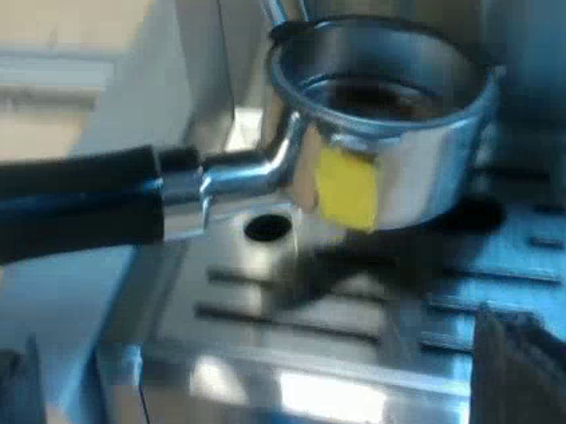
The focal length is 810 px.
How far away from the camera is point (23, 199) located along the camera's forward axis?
0.655 ft

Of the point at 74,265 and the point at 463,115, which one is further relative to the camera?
the point at 74,265

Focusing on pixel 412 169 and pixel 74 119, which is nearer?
pixel 412 169

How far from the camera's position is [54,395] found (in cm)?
28.2

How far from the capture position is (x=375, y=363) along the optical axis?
26.7cm

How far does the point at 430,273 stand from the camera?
0.288 metres

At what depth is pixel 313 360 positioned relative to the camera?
271 mm

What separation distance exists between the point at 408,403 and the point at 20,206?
0.440 ft

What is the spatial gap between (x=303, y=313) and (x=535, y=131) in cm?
11.7

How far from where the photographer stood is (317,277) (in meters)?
0.292

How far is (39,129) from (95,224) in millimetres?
267

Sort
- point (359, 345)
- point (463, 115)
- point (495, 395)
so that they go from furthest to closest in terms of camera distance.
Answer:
1. point (359, 345)
2. point (463, 115)
3. point (495, 395)

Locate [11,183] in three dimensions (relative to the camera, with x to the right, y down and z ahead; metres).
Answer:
(-0.068, -0.007, 0.202)

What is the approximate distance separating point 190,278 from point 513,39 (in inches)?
5.64

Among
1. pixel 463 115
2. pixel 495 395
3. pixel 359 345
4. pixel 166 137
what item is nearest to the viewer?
pixel 495 395

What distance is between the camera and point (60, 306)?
1.010ft

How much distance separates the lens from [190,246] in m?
0.312

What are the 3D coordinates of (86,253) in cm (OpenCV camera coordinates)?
(-7.9, 1.7, 32.5)

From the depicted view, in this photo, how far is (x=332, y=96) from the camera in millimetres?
256

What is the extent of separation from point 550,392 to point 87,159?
0.155 meters

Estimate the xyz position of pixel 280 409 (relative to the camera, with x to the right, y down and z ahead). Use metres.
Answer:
(-0.001, 0.065, 0.266)

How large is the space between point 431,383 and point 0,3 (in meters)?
0.414
